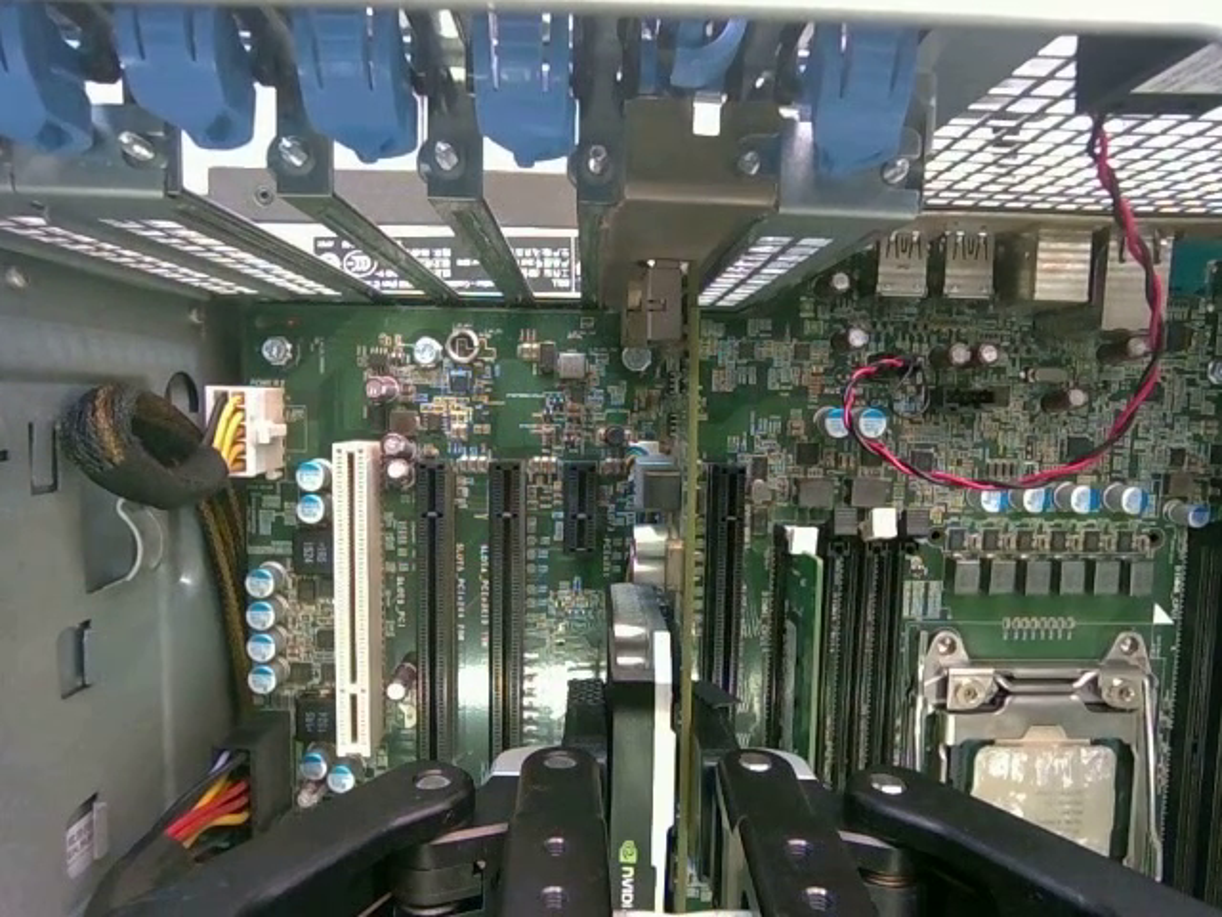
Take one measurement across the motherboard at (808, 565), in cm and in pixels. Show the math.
Actual size ≈ 27.1 cm
Endpoints: (252, 565), (1184, 565)
Size in pixels = 1184 − 252 = 932 px
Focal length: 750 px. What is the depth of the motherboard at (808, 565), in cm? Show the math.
Distance = focal length × actual size ÷ size in pixels = 750 × 27.1 ÷ 932 = 21.8 cm
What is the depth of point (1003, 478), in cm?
21.7
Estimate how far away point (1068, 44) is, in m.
0.09
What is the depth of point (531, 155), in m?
0.10
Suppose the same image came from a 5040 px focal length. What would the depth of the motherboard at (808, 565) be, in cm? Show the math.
Distance = focal length × actual size ÷ size in pixels = 5040 × 27.1 ÷ 932 = 146.5 cm
